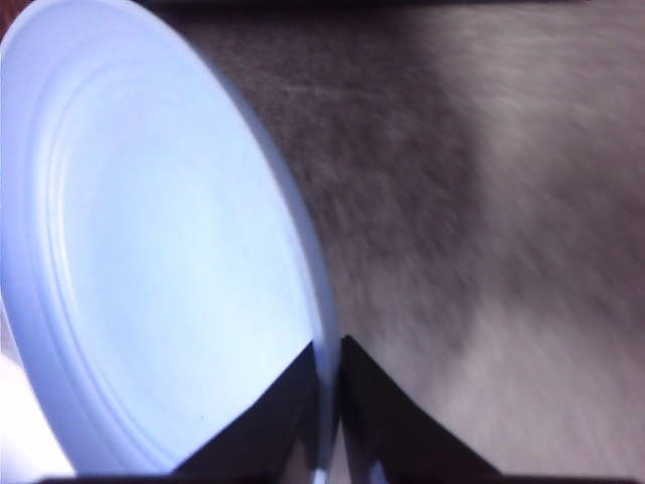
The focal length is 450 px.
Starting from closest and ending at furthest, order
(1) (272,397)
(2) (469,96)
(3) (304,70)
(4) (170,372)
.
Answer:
(1) (272,397) → (2) (469,96) → (3) (304,70) → (4) (170,372)

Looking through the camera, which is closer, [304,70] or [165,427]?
[304,70]

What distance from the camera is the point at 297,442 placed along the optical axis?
0.074 metres

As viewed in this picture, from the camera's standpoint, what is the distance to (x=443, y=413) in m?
0.148

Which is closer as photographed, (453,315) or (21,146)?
(453,315)

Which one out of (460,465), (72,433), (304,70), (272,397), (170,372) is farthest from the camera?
(72,433)

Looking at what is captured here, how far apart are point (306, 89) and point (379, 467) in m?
0.127

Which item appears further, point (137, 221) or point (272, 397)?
point (137, 221)

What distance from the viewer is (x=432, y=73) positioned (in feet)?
0.442

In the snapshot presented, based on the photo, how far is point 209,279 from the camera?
157 millimetres

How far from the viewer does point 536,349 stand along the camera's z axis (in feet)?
0.424

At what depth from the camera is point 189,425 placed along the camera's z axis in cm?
17.6

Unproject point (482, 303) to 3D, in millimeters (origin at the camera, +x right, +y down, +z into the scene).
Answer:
(45, 18, 136)

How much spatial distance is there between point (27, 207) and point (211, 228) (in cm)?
11.1

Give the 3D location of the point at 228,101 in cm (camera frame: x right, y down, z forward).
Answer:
(-2.1, -2.9, 9.4)

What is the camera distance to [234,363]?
0.511 feet

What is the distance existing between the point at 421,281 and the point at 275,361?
0.052m

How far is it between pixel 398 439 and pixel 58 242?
0.195 metres

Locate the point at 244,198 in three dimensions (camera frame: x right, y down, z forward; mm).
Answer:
(-26, -13, 137)

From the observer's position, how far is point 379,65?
144mm

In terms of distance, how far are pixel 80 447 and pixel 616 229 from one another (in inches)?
8.72

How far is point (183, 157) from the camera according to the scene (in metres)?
0.149

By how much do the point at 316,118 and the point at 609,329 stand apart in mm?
109
